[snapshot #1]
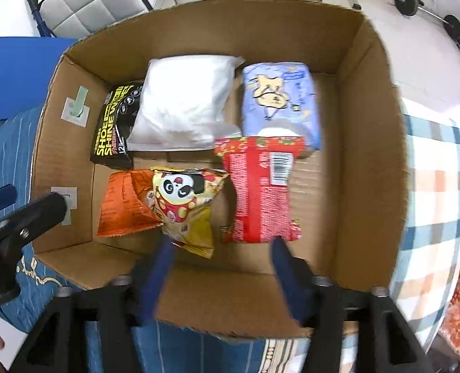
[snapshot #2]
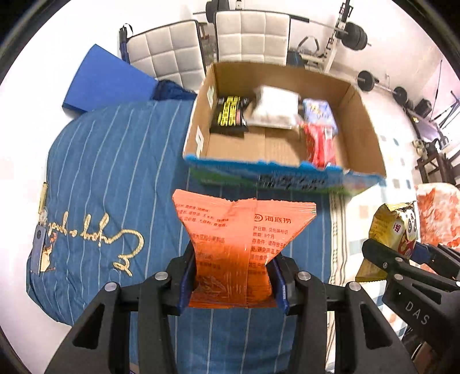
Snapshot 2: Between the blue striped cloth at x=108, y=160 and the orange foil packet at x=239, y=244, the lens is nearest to the orange foil packet.
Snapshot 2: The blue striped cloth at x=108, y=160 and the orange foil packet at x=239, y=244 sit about 16.2 inches from each other.
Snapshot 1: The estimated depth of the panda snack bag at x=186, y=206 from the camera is 7.0 inches.
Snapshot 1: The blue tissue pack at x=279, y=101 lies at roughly 7.1 inches from the camera.
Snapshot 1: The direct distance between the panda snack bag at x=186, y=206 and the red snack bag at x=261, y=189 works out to 2.6 inches.
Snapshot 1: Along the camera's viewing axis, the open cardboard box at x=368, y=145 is 5.8 inches out.
